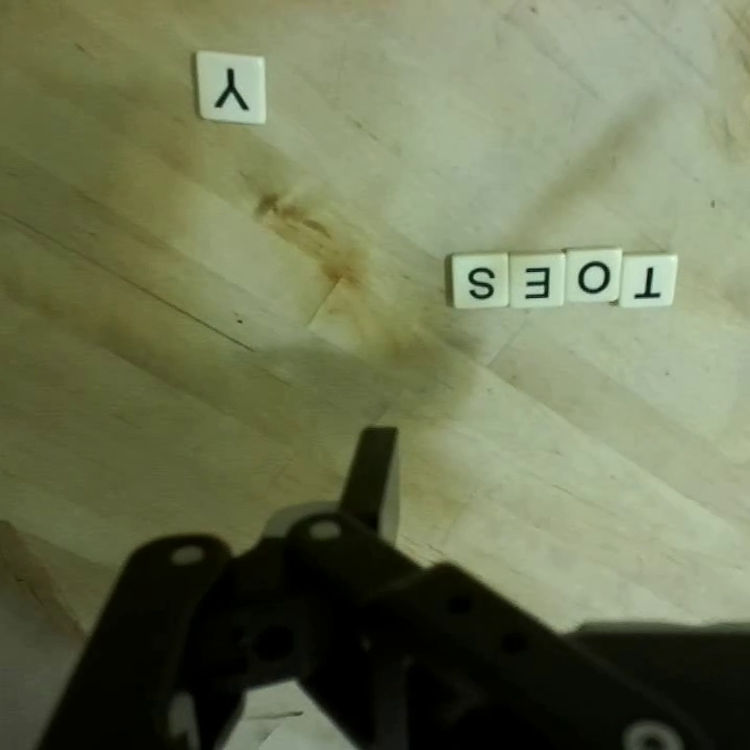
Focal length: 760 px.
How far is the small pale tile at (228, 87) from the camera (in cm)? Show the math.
Actual size ≈ 1.9 cm
Opposite edges: (197, 87), (265, 87)
Apparent size = 265 - 197 = 68 px
Depth = focal length · actual size / apparent size = 760 · 1.9 / 68 = 21.2 cm
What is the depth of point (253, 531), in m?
0.31
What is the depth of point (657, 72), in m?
0.23
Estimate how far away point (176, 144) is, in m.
0.23
